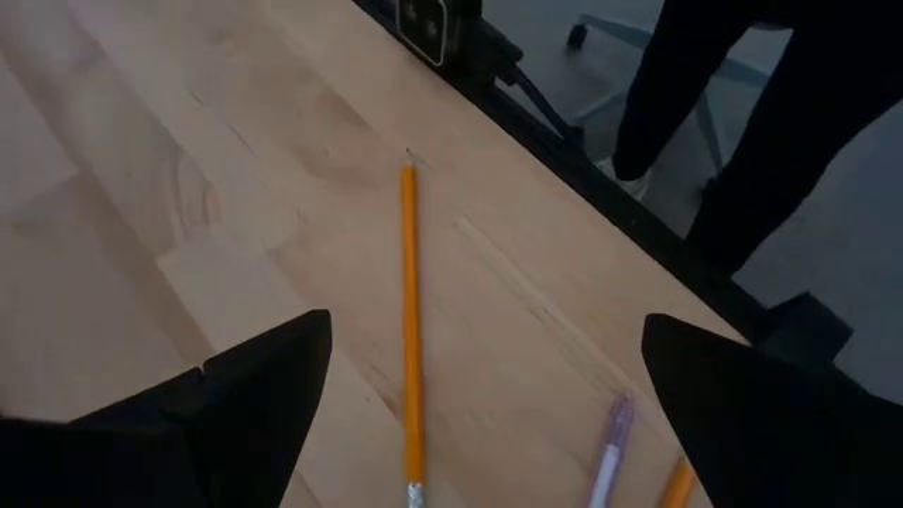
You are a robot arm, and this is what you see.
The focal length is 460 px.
When adding a border on one side to centre the pink pencil seen at <608, 455>, which side is left without a border, right or left?
Left
If the orange pencil seen at <411, 325> were nudged slightly to the left from the camera's view, would the orange pencil seen at <411, 325> and the pink pencil seen at <608, 455> end up closer together or further apart?
Further apart
